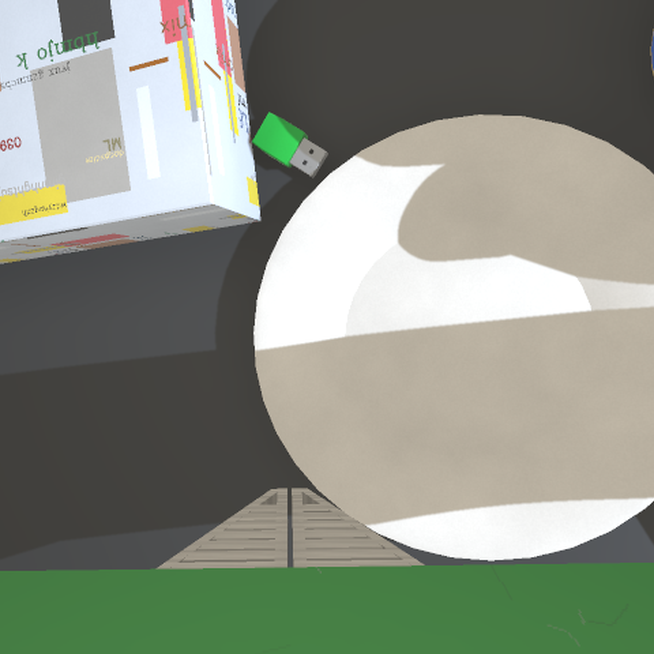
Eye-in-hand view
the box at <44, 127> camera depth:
19.6 cm.
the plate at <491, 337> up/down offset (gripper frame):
1.4 cm up.
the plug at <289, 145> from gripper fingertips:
15.3 cm.
